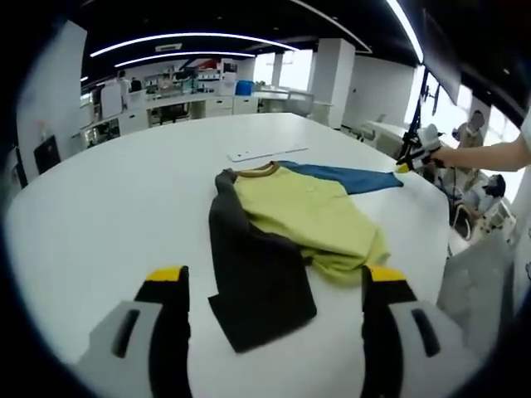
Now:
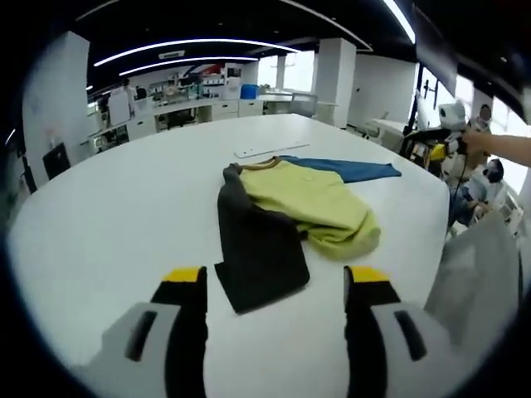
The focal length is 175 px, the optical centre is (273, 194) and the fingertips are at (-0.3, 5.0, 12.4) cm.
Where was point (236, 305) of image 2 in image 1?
[235, 343]
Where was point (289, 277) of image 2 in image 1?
[292, 312]
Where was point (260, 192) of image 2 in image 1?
[258, 207]
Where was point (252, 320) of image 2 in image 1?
[253, 359]
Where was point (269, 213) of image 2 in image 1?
[269, 236]
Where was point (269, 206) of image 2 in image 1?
[267, 225]
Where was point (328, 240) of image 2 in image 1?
[336, 268]
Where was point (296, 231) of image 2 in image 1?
[300, 256]
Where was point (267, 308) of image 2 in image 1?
[269, 346]
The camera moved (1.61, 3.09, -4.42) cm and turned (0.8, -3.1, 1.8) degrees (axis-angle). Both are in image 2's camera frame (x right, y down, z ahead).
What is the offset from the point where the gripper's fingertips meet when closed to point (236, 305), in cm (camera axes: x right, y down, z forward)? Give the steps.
Match in image 1: (235, 343)
Lens distortion: too large to triangulate
Depth ≈ 18.0 cm
Right of the camera ≈ -4.5 cm
Down from the camera ≈ 13.6 cm
From the fingertips = (right, down, depth) − fingertips = (-4.5, 13.6, 18.0) − (-0.3, 5.0, 12.4) = (-4.2, 8.6, 5.6) cm
Between the fingers? no
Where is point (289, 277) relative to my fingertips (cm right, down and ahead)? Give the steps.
Match in image 1: (292, 312)
Lens distortion: too large to triangulate
Depth ≈ 21.1 cm
Right of the camera ≈ 2.1 cm
Down from the camera ≈ 10.9 cm
From the fingertips = (right, down, depth) − fingertips = (2.1, 10.9, 21.1) − (-0.3, 5.0, 12.4) = (2.4, 5.9, 8.7) cm
Between the fingers? no
